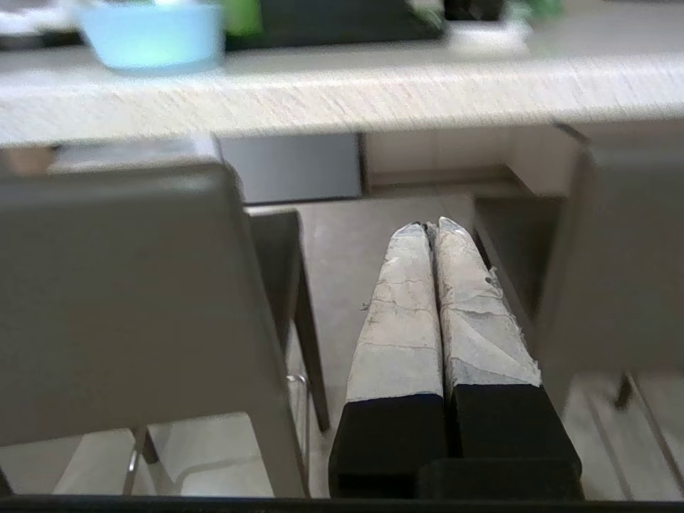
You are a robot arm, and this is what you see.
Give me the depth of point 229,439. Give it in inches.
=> It's 42 in away.
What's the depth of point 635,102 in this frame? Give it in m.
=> Estimated at 0.34 m.
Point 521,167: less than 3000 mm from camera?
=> yes
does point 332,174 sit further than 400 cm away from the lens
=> no
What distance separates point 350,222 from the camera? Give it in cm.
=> Maybe 196 cm.
